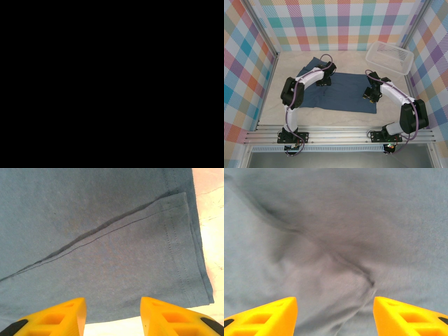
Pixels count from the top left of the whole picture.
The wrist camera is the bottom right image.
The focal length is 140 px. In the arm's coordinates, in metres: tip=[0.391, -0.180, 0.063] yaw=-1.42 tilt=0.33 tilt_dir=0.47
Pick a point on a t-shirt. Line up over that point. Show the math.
T-shirt: pixel (336, 231)
Spot straight below the gripper: (339, 282)
Offset right in the image ≈ -0.003 m
Offset up in the image ≈ 0.050 m
Image right, in the arm's axes = (cos(yaw), sin(yaw)) = (cos(-1.42), sin(-1.42)) = (0.150, -0.989)
Image up, in the arm's axes = (-sin(yaw), cos(yaw)) = (0.989, 0.150)
Move = offset right × image right + offset up × image up = -0.003 × (0.150, -0.989) + 0.050 × (0.989, 0.150) = (0.049, 0.010) m
Target = tip + move = (0.391, -0.180) + (0.049, 0.010) = (0.440, -0.170) m
Distance to move = √(0.049² + 0.010²) = 0.050 m
Lined up to begin with (within 0.02 m)? 0.050 ≥ 0.02, so no
